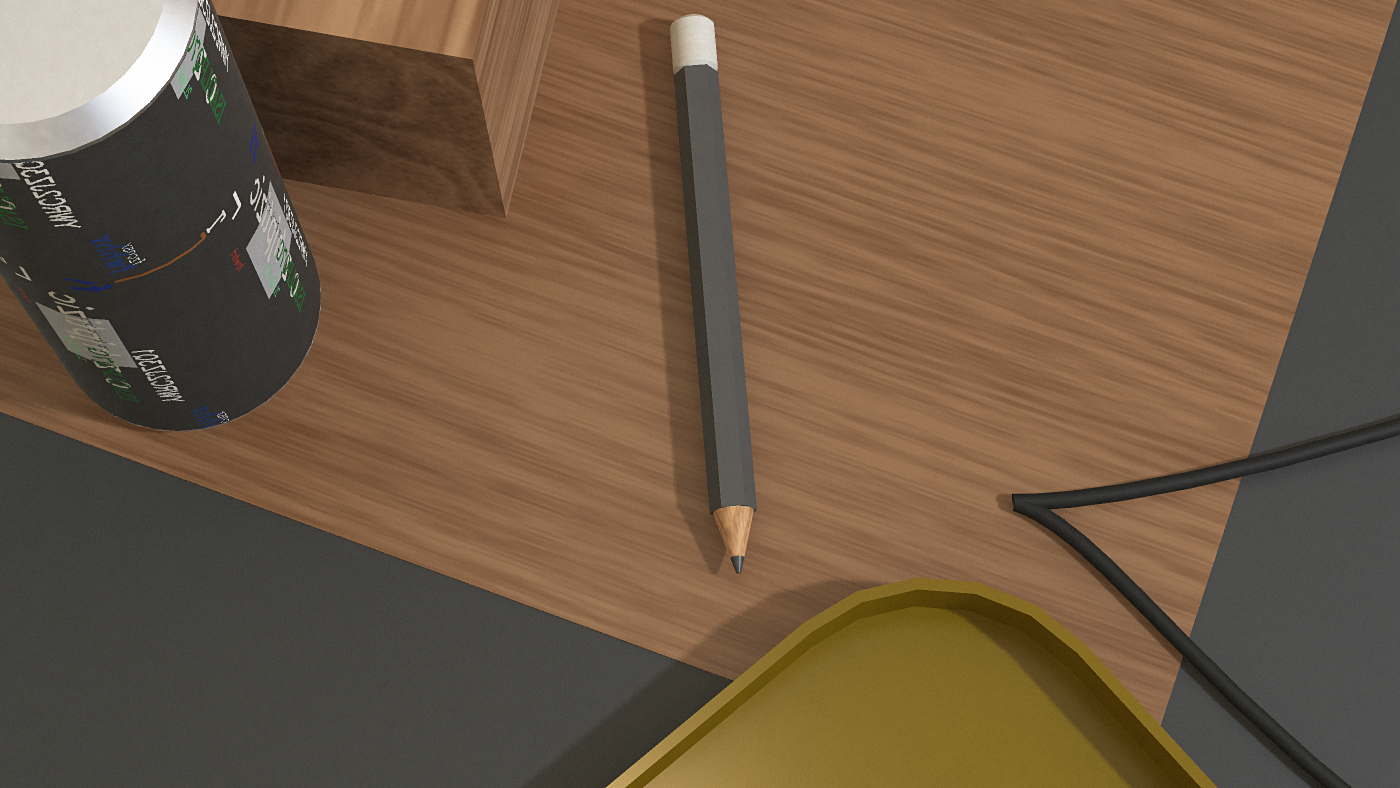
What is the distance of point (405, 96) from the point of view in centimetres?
48.6

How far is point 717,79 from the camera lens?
0.536 m

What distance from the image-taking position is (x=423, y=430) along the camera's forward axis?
517 mm

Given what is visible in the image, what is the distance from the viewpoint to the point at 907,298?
0.525 m

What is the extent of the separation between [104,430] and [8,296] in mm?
36

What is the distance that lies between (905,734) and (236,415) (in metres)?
0.143

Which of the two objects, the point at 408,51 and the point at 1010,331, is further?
the point at 1010,331

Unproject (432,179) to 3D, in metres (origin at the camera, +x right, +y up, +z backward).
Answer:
(-0.053, 0.043, -0.521)

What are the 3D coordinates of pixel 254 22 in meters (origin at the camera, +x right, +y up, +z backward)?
(-0.080, 0.066, -0.469)

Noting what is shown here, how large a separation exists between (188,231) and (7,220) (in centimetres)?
3.2

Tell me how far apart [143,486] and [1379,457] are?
242mm

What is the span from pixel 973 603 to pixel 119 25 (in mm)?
195

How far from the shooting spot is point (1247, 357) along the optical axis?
51.9 centimetres

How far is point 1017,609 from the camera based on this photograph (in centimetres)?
48.7

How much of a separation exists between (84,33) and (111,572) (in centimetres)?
14.4

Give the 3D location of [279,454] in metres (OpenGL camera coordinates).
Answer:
(-0.083, -0.012, -0.516)

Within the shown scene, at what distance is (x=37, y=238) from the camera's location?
42.3 cm

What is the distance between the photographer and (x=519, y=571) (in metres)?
0.507

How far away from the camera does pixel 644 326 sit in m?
0.524

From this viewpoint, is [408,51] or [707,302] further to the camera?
[707,302]

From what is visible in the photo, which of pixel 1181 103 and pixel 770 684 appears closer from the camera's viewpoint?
pixel 770 684
